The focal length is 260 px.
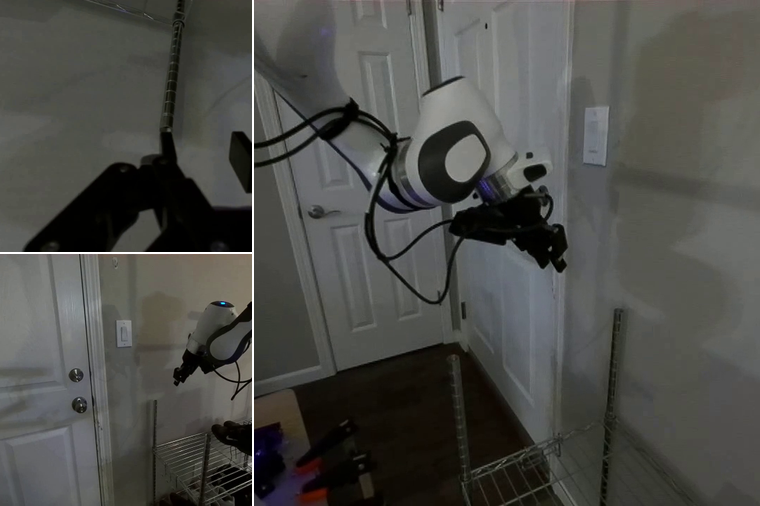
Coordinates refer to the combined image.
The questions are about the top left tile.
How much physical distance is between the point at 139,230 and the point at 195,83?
0.954 ft

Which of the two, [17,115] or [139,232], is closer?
[139,232]

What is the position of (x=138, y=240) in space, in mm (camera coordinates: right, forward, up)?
(16, 326, -142)

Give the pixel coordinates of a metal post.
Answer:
(170, 89)

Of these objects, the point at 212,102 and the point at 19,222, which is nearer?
the point at 19,222

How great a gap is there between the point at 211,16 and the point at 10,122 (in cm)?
51.3

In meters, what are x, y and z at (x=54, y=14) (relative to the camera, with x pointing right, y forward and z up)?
(-0.135, 0.521, 0.212)

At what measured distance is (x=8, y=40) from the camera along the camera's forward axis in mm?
466

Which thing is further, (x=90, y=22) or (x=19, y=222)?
(x=90, y=22)

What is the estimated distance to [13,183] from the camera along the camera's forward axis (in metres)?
0.34

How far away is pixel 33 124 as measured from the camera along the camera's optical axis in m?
0.39

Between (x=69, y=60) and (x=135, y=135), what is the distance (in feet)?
0.58

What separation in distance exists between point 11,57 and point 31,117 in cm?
12.0

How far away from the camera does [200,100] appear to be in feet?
1.55

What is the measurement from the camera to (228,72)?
528mm

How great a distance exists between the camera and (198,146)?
1.369ft

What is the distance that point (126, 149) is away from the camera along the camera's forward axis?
38.9 cm

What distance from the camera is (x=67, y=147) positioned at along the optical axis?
378 millimetres
